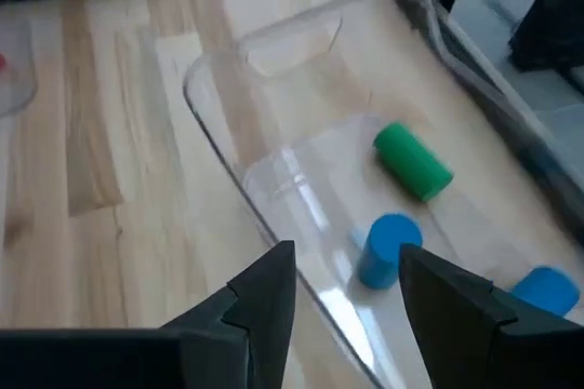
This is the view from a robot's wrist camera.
If this photo were rotated 180 degrees, which would then sit nearer the top edge, the blue cylinder @ (545, 290) or the green cylinder @ (423, 174)?
the blue cylinder

To push the blue cylinder @ (545, 290) out of the shot without it ever being centred, should the camera turn right or left?
left

Suppose the image is rotated so its left edge becomes the top edge. Would the green cylinder @ (423, 174) be above or below the blue cylinder @ (545, 290)?
above

With y measured downward from the top of the image, whose center has the higher y number, the green cylinder @ (423, 174) or the blue cylinder @ (545, 290)?
the blue cylinder

Which way should the green cylinder @ (423, 174) slide to reach the farther side edge of the photo, right or left?
left

